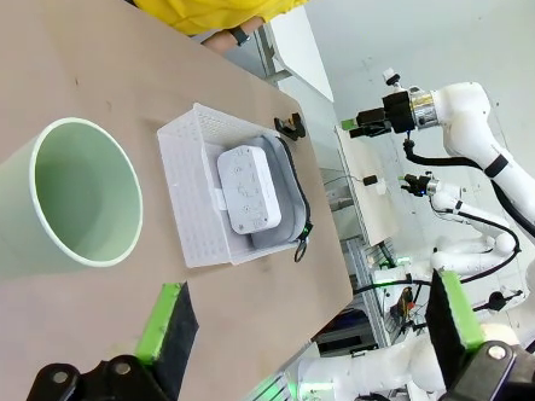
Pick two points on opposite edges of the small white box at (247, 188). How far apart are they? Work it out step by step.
Real size ≈ 13.7 cm
Edge pixels: (237, 148), (259, 231)
Size in the image = √((259 - 237)² + (231 - 148)²) = 86 px
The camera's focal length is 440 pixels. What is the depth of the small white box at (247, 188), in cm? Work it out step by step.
Depth = focal length · real size / size in the image = 440 · 13.7 / 86 = 70.1 cm
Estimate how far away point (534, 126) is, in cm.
316.6
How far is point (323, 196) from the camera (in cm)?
118.1
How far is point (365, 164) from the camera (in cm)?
239.1
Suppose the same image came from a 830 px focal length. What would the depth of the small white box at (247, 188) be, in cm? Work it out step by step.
Depth = focal length · real size / size in the image = 830 · 13.7 / 86 = 132.2 cm
